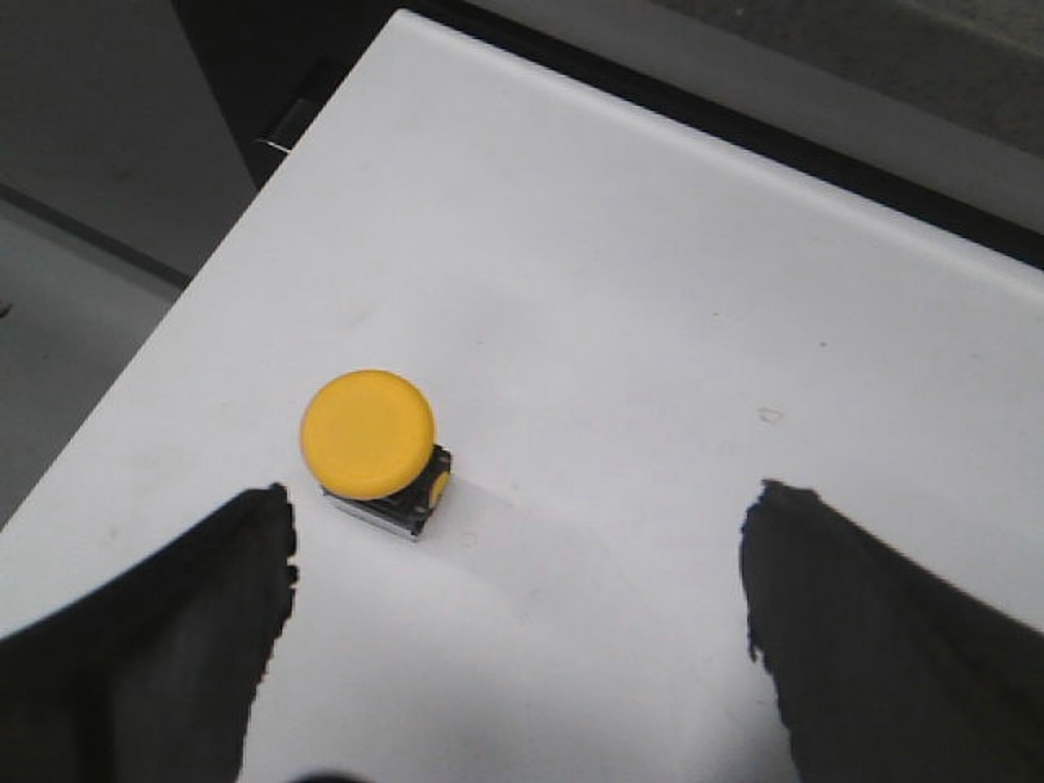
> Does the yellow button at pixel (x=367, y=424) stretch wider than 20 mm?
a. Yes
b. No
a
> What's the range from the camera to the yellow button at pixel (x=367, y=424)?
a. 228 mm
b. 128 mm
a
